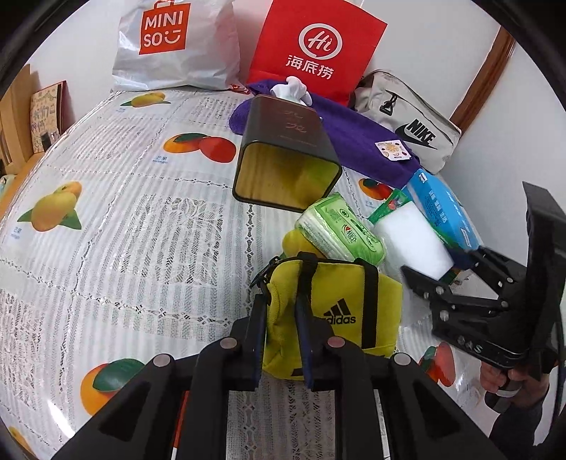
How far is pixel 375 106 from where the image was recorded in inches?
15.65

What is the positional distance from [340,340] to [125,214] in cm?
17.1

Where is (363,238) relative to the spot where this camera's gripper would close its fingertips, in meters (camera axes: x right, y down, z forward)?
(0.068, -0.041, 0.036)

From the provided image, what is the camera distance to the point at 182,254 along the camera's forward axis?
140mm

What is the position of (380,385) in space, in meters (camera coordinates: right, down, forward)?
(0.038, 0.052, 0.062)

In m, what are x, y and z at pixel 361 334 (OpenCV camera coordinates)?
(0.051, 0.056, 0.122)

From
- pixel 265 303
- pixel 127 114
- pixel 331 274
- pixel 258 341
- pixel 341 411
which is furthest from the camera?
pixel 127 114

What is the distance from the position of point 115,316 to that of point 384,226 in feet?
0.728

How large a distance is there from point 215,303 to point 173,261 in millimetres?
41

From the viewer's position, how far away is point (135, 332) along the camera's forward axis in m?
0.101

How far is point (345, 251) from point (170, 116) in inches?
11.01

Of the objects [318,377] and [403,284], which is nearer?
[318,377]

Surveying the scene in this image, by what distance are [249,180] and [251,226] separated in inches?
1.48

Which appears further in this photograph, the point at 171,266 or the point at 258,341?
the point at 171,266

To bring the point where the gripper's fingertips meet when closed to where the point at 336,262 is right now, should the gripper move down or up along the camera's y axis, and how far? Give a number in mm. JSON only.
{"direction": "up", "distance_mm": 25}

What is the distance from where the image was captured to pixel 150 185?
16.3 cm

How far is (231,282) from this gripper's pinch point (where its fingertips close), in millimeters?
35

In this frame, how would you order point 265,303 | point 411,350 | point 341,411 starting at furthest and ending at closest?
1. point 411,350
2. point 265,303
3. point 341,411

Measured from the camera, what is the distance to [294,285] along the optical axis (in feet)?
0.379

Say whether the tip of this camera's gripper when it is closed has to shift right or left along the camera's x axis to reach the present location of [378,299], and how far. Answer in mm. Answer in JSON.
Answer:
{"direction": "right", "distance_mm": 65}

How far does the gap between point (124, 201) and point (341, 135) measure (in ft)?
1.148

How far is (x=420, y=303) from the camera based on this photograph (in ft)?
0.568

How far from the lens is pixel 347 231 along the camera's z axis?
6.49 inches

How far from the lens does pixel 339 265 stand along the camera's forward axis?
0.131 metres

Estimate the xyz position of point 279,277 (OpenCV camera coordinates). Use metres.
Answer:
(0.000, 0.017, 0.112)

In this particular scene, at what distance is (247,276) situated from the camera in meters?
0.147

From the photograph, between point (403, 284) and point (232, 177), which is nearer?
point (403, 284)
